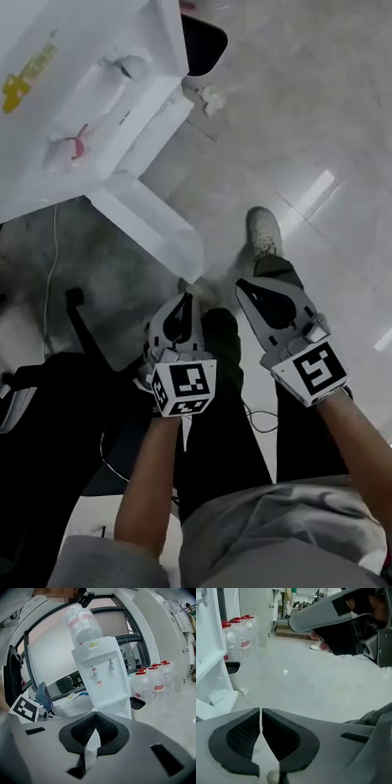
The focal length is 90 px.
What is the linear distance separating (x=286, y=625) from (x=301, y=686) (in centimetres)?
172.5

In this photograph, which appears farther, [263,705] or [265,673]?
[265,673]

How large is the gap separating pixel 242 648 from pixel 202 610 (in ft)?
2.369

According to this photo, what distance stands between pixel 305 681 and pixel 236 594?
4.668ft

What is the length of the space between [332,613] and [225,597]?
1518 mm

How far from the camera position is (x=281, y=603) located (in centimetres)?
194.9

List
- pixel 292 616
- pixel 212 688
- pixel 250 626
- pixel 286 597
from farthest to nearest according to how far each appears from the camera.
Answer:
pixel 286 597
pixel 250 626
pixel 212 688
pixel 292 616

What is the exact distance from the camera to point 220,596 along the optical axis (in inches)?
20.94

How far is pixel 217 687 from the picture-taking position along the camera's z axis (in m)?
0.445

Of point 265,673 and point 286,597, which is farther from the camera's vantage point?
point 286,597

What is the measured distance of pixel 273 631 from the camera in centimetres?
189.4

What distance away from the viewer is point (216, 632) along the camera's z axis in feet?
0.761

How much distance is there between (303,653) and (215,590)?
1.310 meters

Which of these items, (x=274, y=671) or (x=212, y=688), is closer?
(x=212, y=688)

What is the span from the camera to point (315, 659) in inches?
50.56

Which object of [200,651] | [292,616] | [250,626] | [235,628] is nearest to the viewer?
[292,616]

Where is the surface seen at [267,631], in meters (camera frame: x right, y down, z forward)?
(-0.342, -0.791, 1.091)

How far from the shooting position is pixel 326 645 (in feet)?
0.455

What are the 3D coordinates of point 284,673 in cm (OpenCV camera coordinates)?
(-9.5, -13.5, 94.4)

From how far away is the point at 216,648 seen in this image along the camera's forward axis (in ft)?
0.900

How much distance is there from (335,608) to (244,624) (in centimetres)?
103.7

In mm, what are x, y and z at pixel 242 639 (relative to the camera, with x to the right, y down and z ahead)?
(-511, -481, 728)

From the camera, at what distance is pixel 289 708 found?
2.254ft
